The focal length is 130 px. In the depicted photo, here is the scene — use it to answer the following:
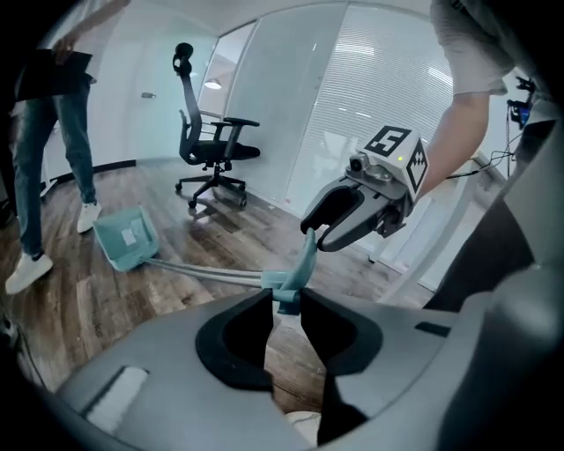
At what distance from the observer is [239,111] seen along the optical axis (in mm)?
1199

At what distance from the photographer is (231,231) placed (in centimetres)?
78.2

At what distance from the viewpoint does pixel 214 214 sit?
34.69 inches

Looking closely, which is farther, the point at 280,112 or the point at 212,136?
the point at 212,136

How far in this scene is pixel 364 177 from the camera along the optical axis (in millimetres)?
164

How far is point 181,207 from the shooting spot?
833 mm

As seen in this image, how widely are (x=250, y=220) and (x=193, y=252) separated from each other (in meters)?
0.460

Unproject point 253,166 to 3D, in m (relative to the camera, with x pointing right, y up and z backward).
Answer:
(-0.323, 0.614, -1.326)

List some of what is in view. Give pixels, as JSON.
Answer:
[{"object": "teal collar", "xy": [283, 284]}]

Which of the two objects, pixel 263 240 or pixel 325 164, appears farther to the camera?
pixel 325 164

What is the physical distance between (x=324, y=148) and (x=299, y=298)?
1122 millimetres

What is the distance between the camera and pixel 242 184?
1384 millimetres

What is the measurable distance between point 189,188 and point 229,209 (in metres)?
0.543

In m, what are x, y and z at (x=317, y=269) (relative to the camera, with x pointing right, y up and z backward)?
(0.188, -0.253, -0.710)

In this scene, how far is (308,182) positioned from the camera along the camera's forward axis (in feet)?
3.615

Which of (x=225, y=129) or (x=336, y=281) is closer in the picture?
(x=336, y=281)

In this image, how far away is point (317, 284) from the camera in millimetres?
619

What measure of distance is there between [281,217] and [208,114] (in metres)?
2.628
